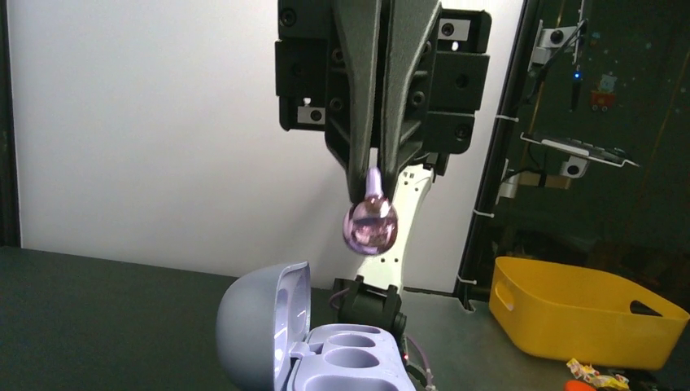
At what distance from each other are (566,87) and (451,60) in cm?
70.0

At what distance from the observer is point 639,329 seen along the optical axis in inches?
23.51

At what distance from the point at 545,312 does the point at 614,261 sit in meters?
2.04

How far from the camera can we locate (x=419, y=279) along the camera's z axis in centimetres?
82.7

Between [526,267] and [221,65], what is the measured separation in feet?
2.55

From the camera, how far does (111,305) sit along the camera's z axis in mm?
596

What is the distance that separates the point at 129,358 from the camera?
48.4cm

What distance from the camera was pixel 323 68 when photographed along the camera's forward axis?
169 mm

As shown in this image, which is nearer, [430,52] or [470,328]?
[430,52]

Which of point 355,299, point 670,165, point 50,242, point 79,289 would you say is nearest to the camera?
point 355,299

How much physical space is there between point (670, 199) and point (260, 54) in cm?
249.8

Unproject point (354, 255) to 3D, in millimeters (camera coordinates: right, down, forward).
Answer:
(15, 129, 803)

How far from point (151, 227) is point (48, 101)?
1.066 feet

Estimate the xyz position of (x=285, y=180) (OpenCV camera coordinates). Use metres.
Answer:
(-0.135, -0.038, 0.761)

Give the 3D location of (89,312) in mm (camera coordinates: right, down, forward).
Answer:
(-420, 185, 568)

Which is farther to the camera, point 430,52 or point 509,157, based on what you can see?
point 509,157

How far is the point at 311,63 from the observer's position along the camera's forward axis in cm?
16.9

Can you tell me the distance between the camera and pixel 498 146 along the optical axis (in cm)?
73.8

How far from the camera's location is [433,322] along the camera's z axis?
69.7 cm

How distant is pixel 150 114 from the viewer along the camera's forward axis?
72.7 centimetres

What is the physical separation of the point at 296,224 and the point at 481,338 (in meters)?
0.44

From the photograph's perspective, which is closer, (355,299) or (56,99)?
(355,299)

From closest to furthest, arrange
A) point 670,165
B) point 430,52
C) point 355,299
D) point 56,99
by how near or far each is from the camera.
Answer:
1. point 430,52
2. point 355,299
3. point 56,99
4. point 670,165
